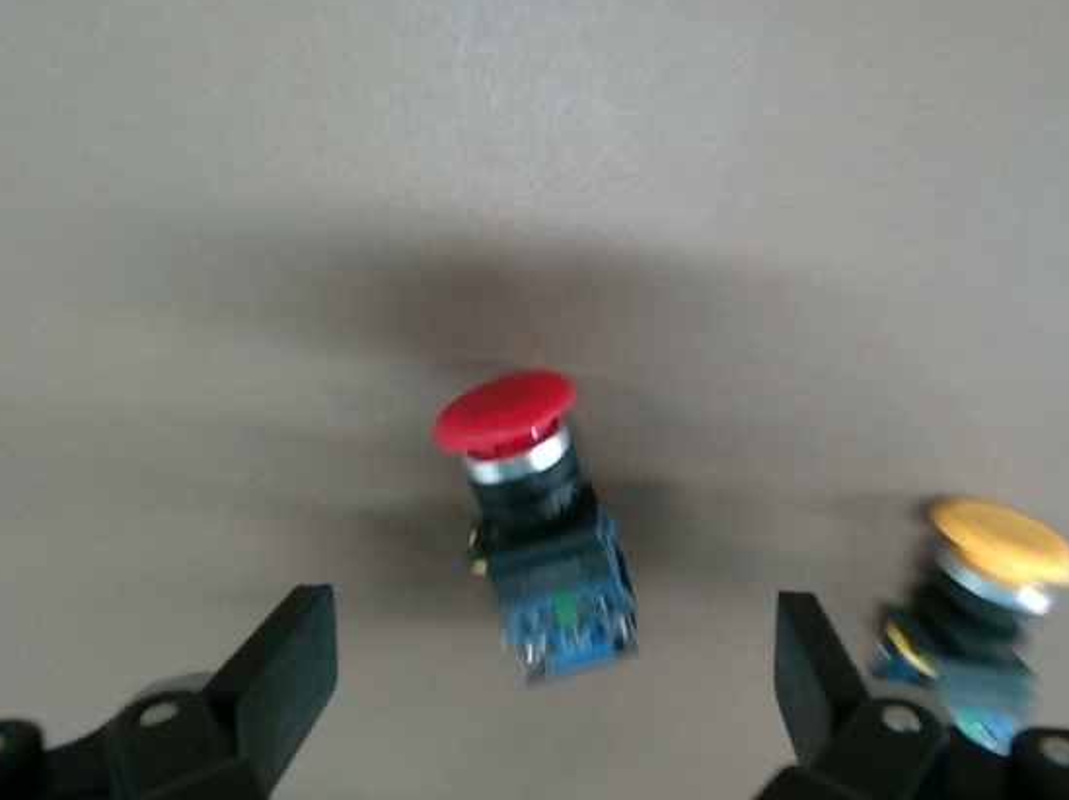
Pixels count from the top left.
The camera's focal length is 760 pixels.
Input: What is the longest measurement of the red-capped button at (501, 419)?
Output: 3.9 centimeters
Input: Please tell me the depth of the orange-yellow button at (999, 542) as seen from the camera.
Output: 22.0 centimeters
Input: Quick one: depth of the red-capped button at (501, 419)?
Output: 19.5 centimeters
